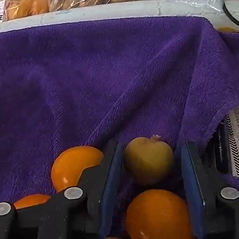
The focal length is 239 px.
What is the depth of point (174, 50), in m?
0.17
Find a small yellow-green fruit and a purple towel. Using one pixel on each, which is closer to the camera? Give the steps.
Small yellow-green fruit: at (148, 160), depth ≈ 11.1 cm
Purple towel: at (54, 76), depth ≈ 19.4 cm
Depths: 11.1 < 19.4
Closer: small yellow-green fruit
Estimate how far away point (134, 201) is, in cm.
10.1
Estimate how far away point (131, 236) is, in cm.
9.3
